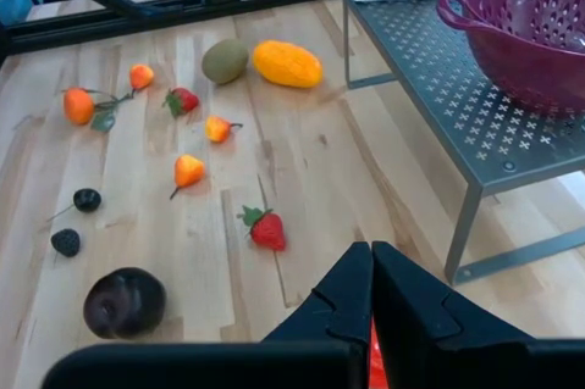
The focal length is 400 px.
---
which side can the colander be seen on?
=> right
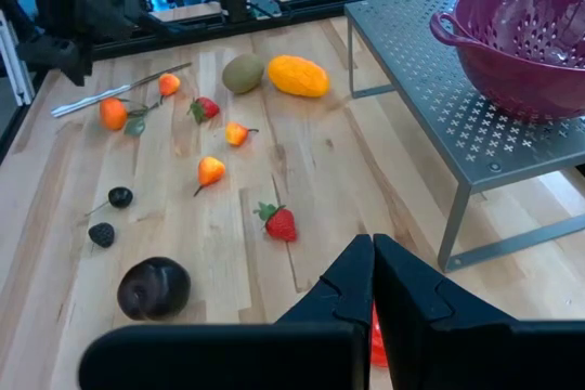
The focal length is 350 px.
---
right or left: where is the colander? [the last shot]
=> right
